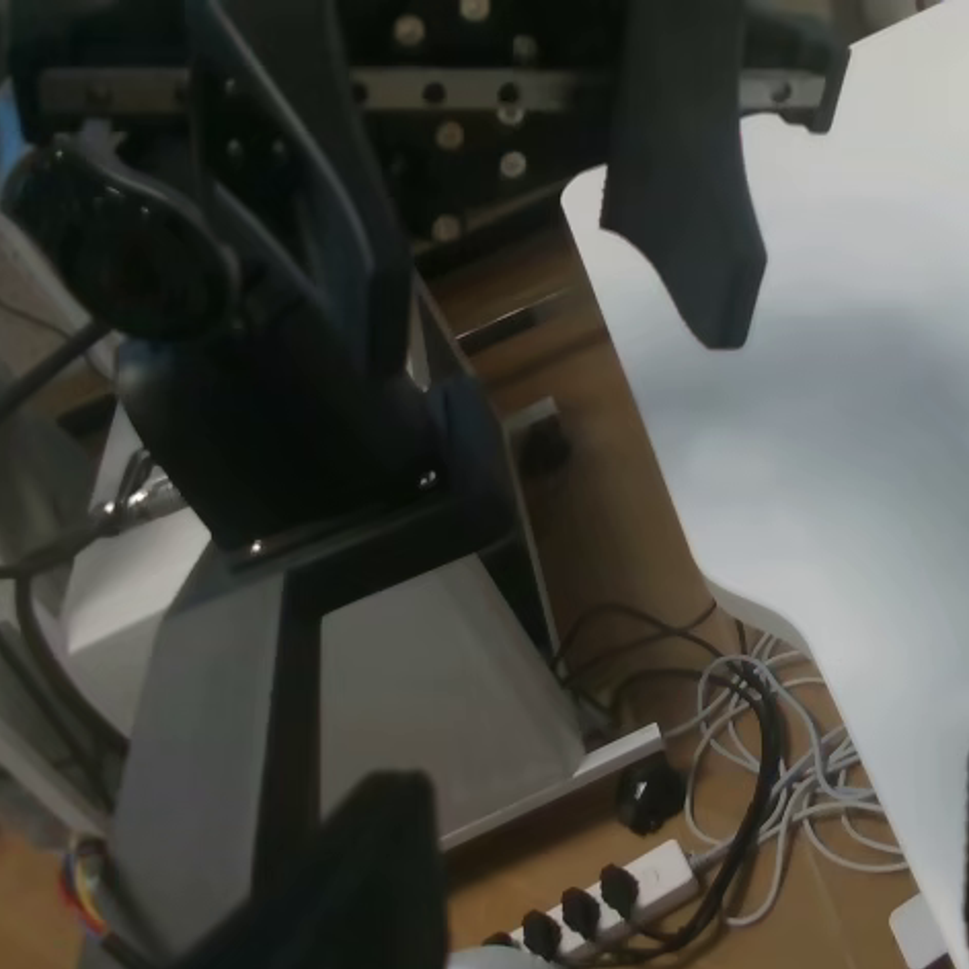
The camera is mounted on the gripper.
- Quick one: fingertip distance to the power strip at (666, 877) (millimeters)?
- Estimated at 28 millimeters.
